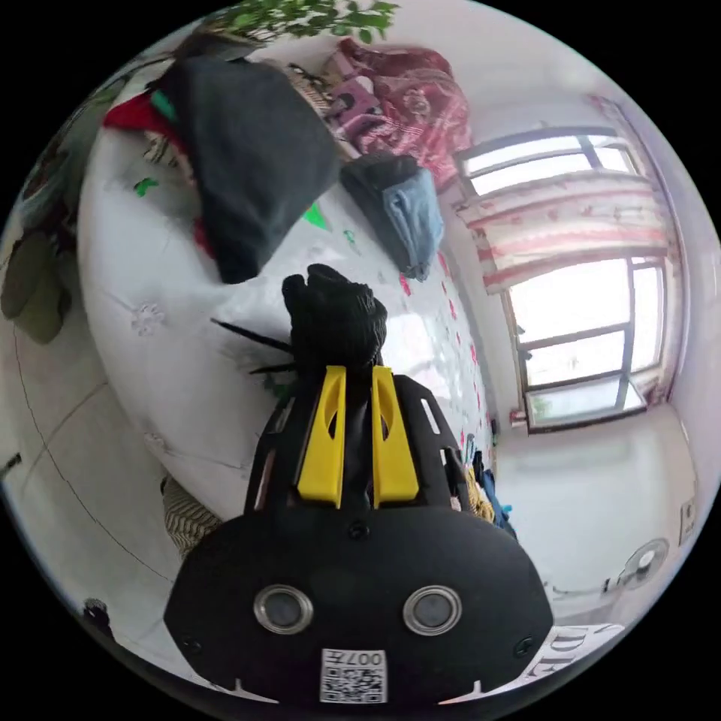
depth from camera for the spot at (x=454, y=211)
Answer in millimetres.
around 1063 millimetres
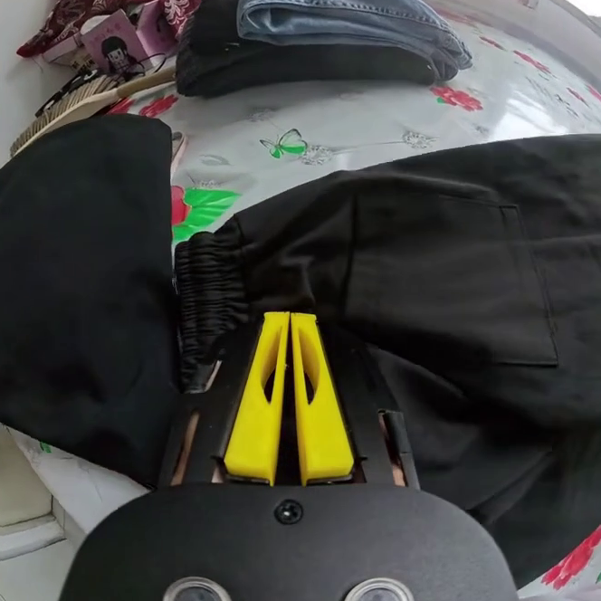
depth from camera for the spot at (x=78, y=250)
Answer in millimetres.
around 114 millimetres
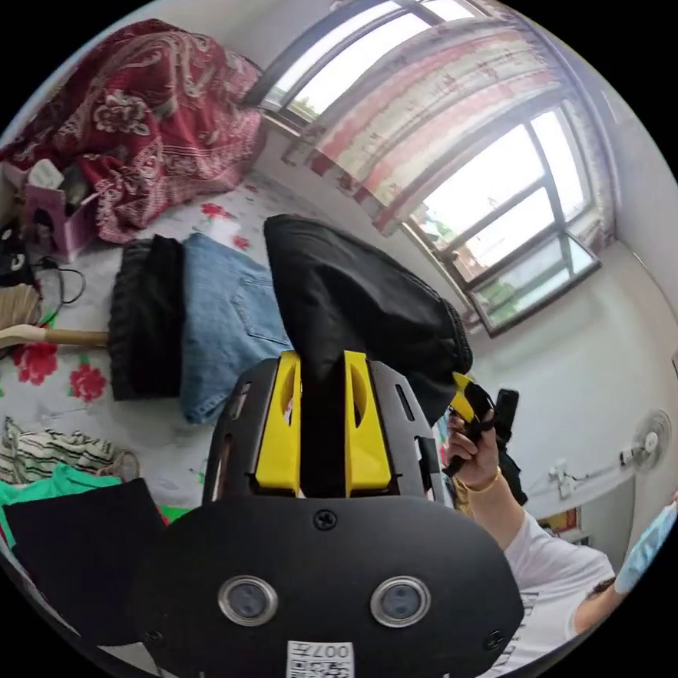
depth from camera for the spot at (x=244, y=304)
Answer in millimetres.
around 302 millimetres
